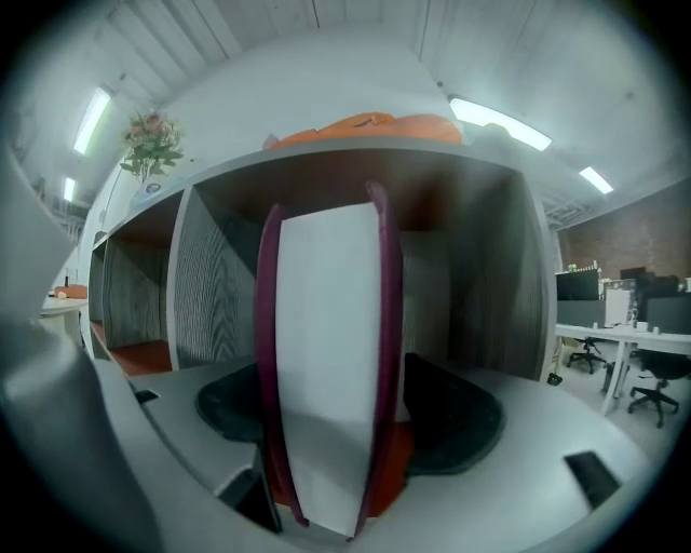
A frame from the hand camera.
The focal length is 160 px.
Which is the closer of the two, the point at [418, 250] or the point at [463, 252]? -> point at [463, 252]
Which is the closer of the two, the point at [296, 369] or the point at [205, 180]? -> point at [296, 369]
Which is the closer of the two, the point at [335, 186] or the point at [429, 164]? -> point at [429, 164]
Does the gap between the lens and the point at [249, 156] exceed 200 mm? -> no
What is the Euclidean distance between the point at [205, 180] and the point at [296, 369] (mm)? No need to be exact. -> 147
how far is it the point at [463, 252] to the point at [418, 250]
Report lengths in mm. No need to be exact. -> 55
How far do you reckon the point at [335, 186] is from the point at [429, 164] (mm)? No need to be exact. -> 69
